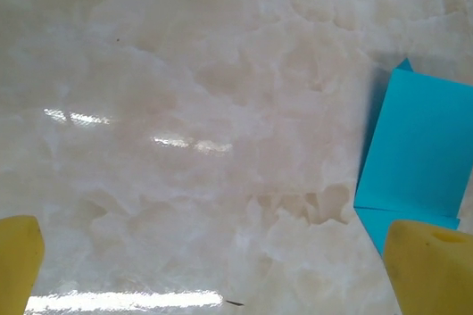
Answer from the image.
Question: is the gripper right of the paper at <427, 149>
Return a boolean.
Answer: False

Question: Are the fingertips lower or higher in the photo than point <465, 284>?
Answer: Higher.

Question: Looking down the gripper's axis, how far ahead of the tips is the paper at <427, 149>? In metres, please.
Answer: 0.149 metres.

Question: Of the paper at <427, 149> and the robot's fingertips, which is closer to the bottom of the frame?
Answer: The robot's fingertips.

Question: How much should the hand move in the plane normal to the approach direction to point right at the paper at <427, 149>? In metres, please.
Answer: Right 0.157 metres / down 0.068 metres.

